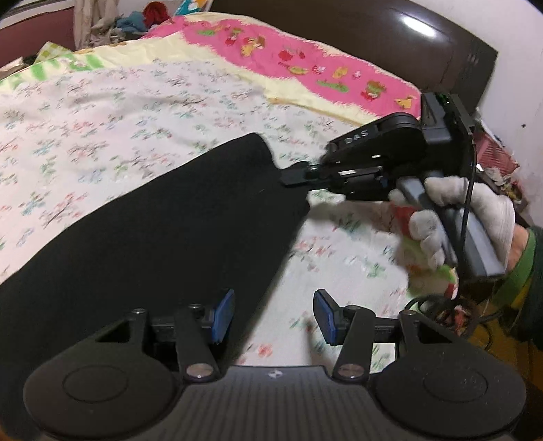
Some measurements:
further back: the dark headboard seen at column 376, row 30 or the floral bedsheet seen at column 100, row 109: The dark headboard.
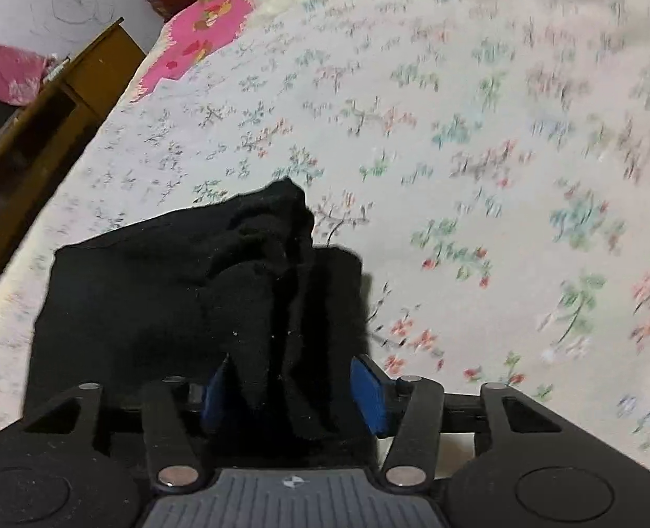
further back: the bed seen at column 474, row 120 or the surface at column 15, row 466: The bed seen at column 474, row 120.
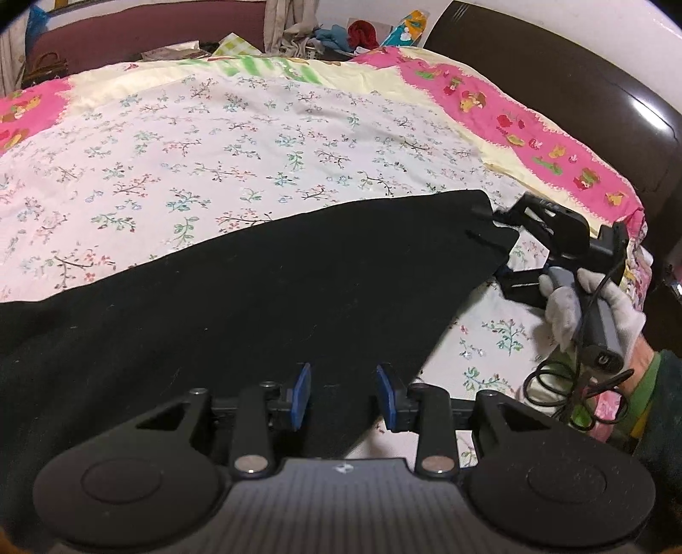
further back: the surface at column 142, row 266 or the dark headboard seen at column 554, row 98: The dark headboard seen at column 554, row 98.
